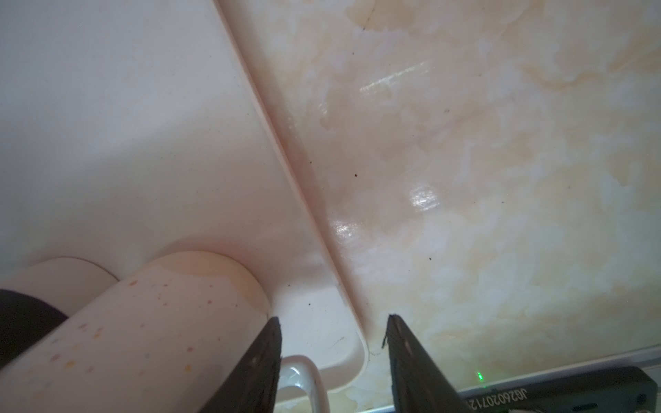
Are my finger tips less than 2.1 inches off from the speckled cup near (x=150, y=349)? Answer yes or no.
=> no
